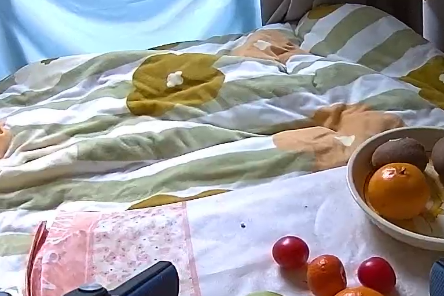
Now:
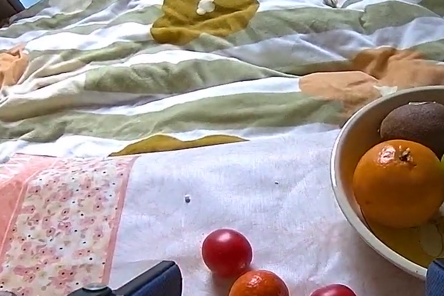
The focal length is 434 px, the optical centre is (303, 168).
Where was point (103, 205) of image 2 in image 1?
[173, 238]
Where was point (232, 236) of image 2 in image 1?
[293, 240]
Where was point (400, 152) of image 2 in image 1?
[399, 169]
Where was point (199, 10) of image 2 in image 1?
[168, 83]
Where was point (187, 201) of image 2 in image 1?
[243, 226]
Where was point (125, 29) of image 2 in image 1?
[101, 103]
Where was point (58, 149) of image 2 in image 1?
[62, 215]
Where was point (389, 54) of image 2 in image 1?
[341, 109]
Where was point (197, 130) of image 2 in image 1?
[192, 187]
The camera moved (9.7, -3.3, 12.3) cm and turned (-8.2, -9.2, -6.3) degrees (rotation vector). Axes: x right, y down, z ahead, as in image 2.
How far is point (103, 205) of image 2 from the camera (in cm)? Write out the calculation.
Match in image 1: (173, 238)
Lens distortion: too large to triangulate
Depth ≈ 32.9 cm
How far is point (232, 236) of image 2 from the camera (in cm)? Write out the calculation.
Match in image 1: (293, 240)
Lens distortion: small
With the camera's turn undone = (293, 240) rotated by (8.2, 9.2, 6.3) degrees = (358, 180)
Disparity in x = 358 − 232 = 126 px
Pixels from centre = 358 − 303 = 55 px
Depth = (focal length × move right − pixels from centre × move ahead) ÷ disparity = (434 × 9.7 − 55 × 12.3) ÷ 126 = (4209.8 − 676.5) ÷ 126 = 3533.3 ÷ 126 = 28.0 cm
